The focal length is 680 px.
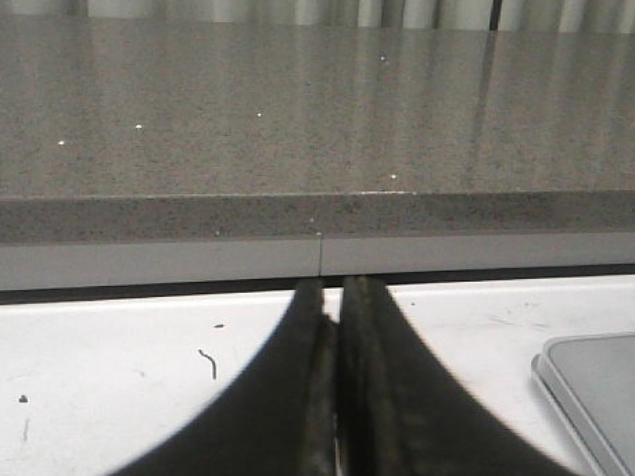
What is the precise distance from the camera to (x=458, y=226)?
0.60 meters

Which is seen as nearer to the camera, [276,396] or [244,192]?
[276,396]

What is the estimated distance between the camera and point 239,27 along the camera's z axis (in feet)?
3.63

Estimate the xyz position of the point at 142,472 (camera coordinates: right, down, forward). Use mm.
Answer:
(-16, 21, 66)

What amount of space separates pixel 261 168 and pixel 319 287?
487 millimetres

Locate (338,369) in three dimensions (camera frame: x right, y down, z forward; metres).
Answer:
(0.004, 0.022, 0.116)

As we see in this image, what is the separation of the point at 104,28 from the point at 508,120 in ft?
2.11

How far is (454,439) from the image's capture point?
0.07m

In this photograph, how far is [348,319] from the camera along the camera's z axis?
115 mm

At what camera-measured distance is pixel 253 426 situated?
0.08m

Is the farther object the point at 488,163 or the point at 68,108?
the point at 68,108

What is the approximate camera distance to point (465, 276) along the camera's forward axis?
639 mm

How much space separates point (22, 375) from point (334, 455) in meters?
0.47

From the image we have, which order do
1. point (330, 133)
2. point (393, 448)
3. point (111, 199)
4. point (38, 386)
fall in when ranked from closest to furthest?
point (393, 448), point (38, 386), point (111, 199), point (330, 133)

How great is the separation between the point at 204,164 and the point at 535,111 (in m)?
0.41

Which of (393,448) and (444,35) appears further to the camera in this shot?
(444,35)

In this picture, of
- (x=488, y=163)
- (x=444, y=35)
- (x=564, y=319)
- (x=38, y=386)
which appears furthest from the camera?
(x=444, y=35)

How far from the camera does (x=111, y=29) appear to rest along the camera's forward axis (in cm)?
103.5

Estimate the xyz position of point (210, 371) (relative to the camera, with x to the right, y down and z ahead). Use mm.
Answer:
(-78, 97, 515)

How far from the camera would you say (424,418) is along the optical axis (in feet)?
0.25

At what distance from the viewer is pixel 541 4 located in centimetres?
119.9

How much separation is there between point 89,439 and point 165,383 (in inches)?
2.51

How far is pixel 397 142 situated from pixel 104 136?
0.928ft
